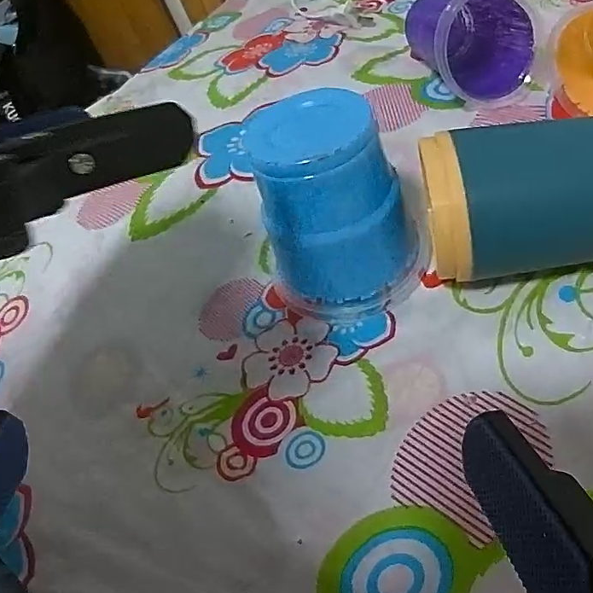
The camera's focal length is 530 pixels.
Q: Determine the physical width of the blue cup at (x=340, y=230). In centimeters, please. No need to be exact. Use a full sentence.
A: Side to side, the width of the blue cup at (x=340, y=230) is about 6 centimeters.
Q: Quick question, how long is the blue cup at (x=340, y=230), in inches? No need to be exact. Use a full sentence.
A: At its longest, the blue cup at (x=340, y=230) measures roughly 4 inches.
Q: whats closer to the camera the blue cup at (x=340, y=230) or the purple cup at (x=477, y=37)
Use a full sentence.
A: Of the blue cup at (x=340, y=230) and the purple cup at (x=477, y=37), nearest the camera position is the blue cup.
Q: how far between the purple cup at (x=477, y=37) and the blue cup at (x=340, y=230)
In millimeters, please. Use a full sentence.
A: The real-world distance between the purple cup at (x=477, y=37) and the blue cup at (x=340, y=230) is approximately 212 millimeters.
